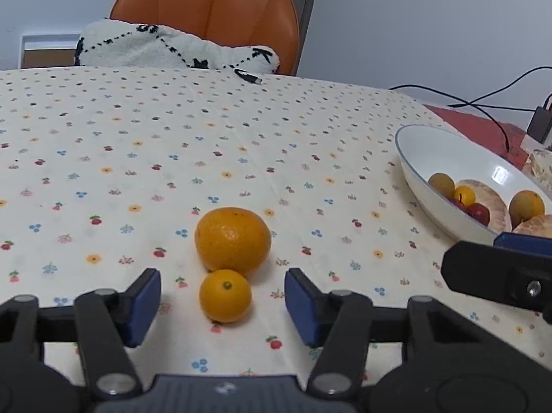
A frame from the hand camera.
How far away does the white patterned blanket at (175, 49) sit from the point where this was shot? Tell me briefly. The camera sees the white patterned blanket at (175, 49) at a depth of 780mm.
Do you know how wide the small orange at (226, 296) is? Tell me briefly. The breadth of the small orange at (226, 296) is about 24mm.
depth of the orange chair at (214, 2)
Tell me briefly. The orange chair at (214, 2) lies at roughly 867mm from the camera.
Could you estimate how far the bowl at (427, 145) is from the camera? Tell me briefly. Seen from the camera, the bowl at (427, 145) lies at a depth of 338mm.
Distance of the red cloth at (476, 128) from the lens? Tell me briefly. The camera sees the red cloth at (476, 128) at a depth of 557mm.
